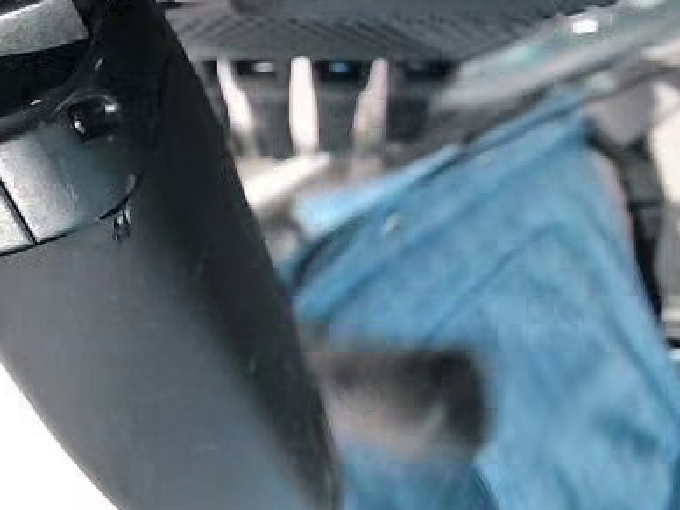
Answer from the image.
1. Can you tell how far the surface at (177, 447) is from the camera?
83 millimeters
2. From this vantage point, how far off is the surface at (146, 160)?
65 millimeters
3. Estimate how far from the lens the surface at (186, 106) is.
70 millimeters
